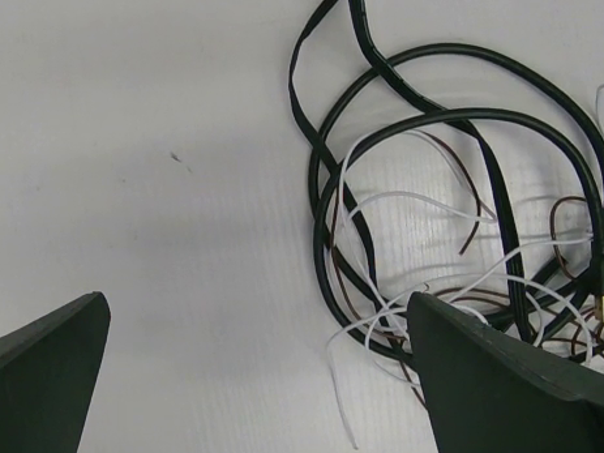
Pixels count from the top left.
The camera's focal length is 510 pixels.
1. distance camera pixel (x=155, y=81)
Roughly 283 millimeters.
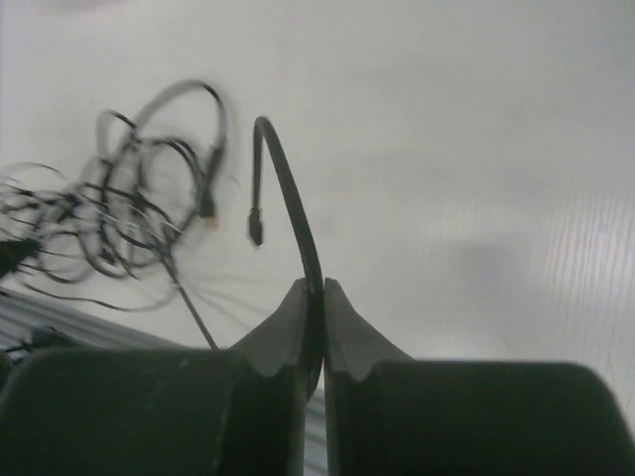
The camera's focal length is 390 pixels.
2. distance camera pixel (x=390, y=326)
Roughly 384 millimeters.
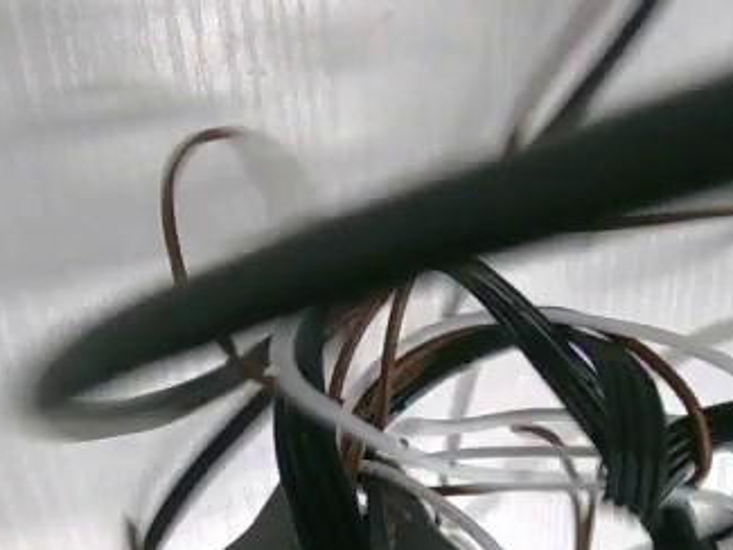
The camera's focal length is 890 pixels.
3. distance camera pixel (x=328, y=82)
Roughly 193 millimeters.
